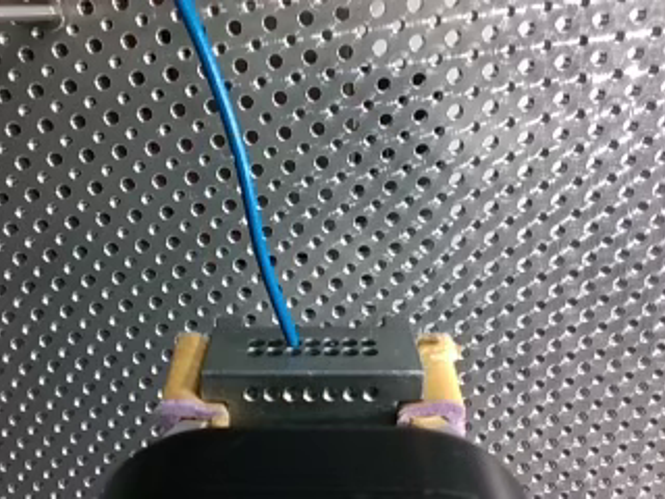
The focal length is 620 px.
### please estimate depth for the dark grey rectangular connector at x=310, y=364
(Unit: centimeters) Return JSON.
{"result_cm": 11.2}

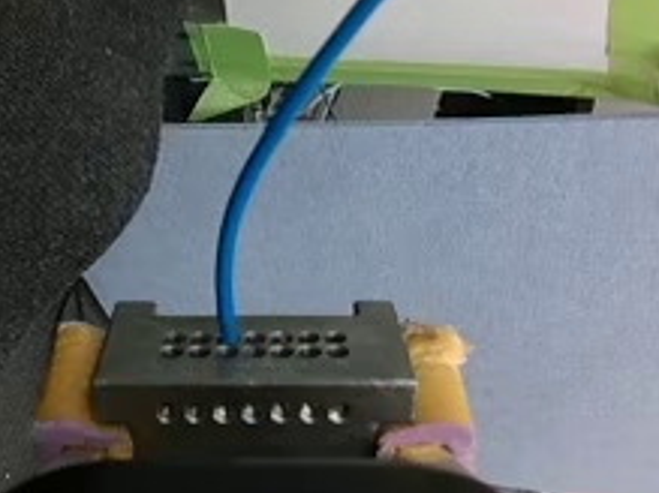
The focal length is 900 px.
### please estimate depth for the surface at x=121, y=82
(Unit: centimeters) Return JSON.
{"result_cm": 52.1}

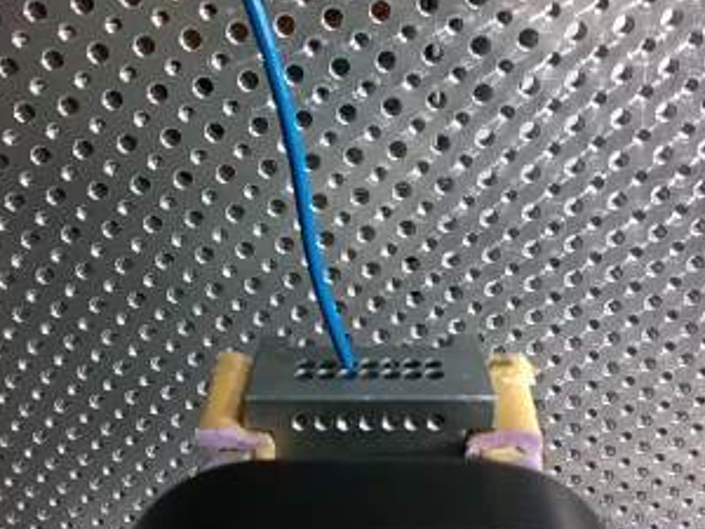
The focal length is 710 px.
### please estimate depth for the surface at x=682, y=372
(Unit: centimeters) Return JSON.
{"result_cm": 38.3}

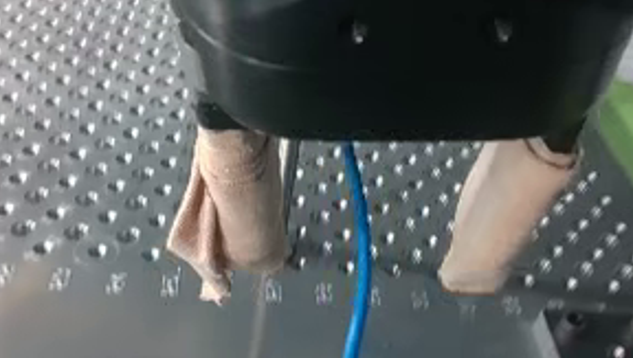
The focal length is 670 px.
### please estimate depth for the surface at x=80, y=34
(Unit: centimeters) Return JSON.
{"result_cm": 39.3}

